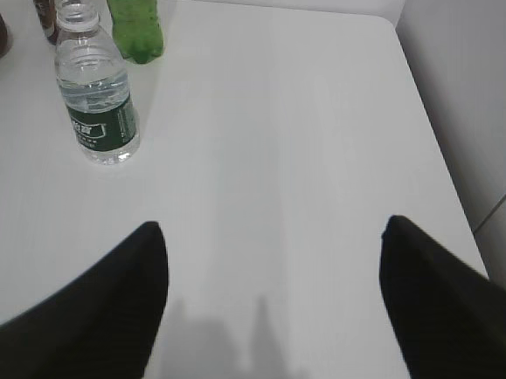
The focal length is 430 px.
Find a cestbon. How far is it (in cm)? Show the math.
Position in the image: (93, 83)
Endpoints: (60, 88), (125, 66)
Size in the image = sqrt((125 - 60)**2 + (88 - 66)**2) = 69 px
Physical size ~ 5.6 cm
Depth = focal length * physical size / size in the image = 430 * 5.6 / 69 = 34.9 cm
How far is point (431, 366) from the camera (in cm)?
9.1
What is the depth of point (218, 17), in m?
0.614
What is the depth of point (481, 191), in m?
0.475
